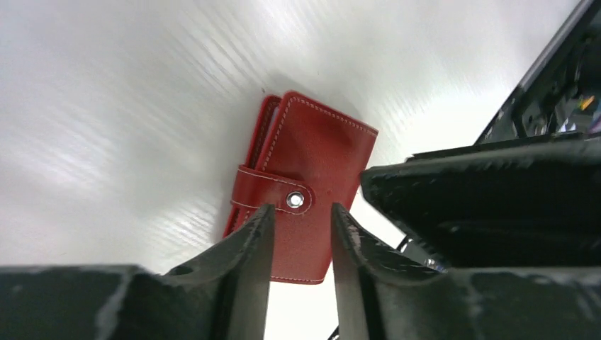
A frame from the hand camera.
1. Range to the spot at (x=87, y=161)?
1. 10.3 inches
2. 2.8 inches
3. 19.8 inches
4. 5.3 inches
4.
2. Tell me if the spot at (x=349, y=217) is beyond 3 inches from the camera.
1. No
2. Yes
2.
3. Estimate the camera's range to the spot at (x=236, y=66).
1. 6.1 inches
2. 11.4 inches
1.
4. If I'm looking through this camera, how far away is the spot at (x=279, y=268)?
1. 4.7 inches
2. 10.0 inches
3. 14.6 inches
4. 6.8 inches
4.
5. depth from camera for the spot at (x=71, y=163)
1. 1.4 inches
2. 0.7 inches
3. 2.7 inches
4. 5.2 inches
4.
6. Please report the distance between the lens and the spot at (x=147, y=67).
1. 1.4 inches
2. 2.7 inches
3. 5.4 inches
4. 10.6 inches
3.
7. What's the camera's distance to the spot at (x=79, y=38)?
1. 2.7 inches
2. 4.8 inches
2.
